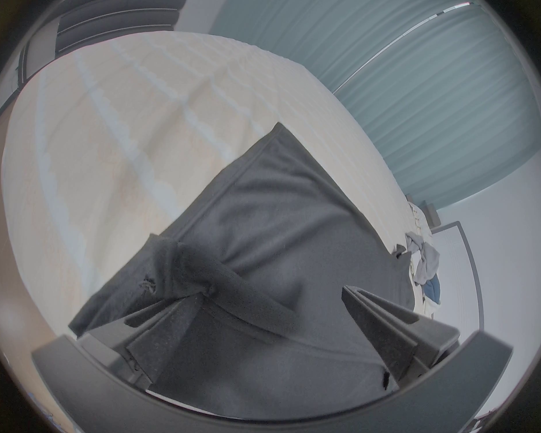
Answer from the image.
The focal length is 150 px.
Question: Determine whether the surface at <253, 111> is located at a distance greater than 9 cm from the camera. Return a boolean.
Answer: True

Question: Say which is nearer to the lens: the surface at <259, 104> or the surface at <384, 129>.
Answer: surface at <259, 104>

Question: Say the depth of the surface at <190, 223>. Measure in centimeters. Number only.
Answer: 10.2

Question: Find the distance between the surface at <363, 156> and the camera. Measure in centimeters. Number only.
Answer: 49.0

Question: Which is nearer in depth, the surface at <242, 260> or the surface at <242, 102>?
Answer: surface at <242, 260>

